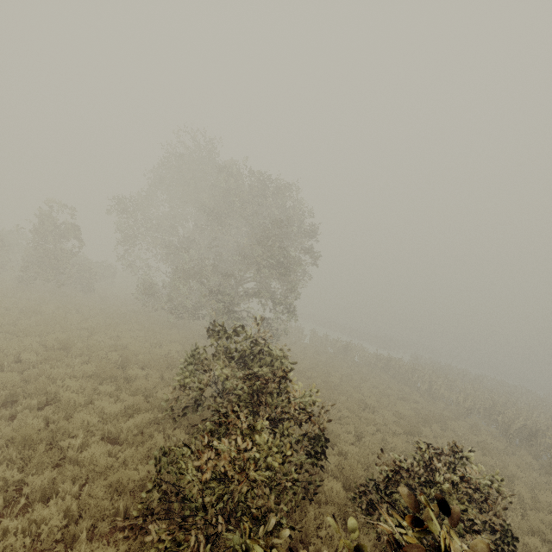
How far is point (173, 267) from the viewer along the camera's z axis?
19.2 meters

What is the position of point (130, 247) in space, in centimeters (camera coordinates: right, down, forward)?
(-1213, -234, 2303)

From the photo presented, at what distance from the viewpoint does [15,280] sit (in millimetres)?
19672

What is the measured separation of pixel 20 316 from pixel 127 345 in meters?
5.38

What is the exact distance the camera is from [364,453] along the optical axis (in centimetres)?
903

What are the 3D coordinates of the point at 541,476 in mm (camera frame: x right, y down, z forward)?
(11163, 8441, 11617)

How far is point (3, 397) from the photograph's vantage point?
6.89 metres

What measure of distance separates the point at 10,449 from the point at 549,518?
13.7m

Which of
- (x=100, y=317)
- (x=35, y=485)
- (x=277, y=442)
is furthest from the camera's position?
(x=100, y=317)

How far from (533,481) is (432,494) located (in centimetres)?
1103

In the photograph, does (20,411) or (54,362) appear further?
(54,362)

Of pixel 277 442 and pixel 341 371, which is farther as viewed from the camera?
pixel 341 371

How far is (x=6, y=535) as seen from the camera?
13.9ft

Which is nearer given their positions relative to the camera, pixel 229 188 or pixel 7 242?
pixel 229 188

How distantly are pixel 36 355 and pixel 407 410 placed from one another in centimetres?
1665

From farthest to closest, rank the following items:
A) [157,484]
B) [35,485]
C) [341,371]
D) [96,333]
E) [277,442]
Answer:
1. [341,371]
2. [96,333]
3. [35,485]
4. [157,484]
5. [277,442]

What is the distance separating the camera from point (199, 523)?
395 centimetres

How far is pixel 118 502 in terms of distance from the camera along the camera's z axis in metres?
5.04

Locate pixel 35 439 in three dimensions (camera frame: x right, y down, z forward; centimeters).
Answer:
(-500, 340, 574)

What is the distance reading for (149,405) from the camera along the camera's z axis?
8.39 meters

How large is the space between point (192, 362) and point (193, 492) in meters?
4.10
